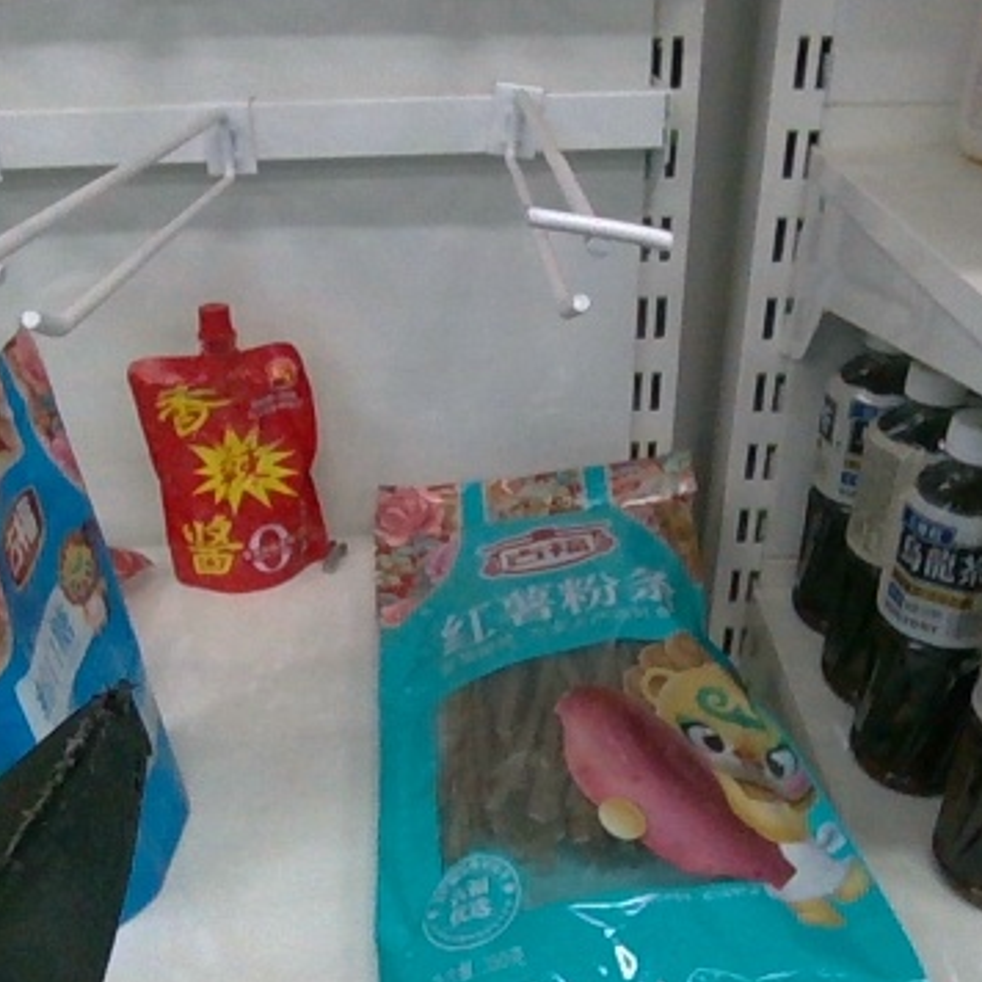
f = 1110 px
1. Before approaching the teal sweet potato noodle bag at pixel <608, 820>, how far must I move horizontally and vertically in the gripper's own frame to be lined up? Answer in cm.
4.0 cm right, then 27.4 cm down
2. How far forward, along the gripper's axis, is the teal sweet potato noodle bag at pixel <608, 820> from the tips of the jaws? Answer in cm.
24.1 cm
